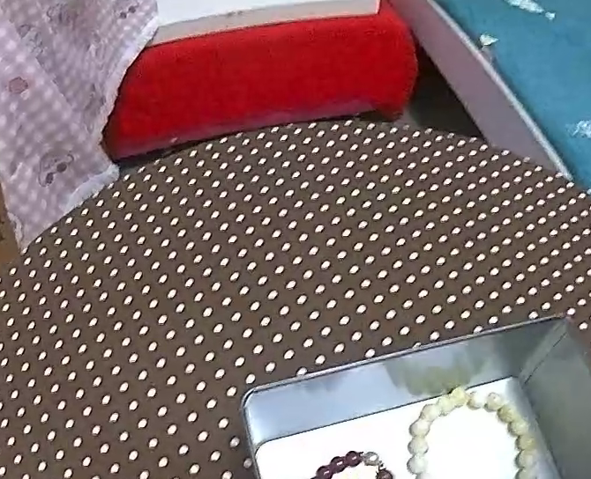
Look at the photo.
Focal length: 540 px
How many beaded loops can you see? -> I can see two beaded loops.
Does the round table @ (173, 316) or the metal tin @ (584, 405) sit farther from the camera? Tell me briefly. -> The farther one is the round table.
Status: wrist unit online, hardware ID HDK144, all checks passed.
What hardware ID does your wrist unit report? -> HDK144
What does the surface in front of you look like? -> It is a rounded surface with a brown covering patterned with white dots.
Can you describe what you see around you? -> I see a brown, white-dotted surface with a metal container on it holding a dark red beaded loop and a pale greenish-yellow one. Behind it is a bright red padded object, with a pink checked cloth on the left and a teal area with white markings on the right.
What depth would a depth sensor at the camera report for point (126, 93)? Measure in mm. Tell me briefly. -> Around 1159 millimetres.
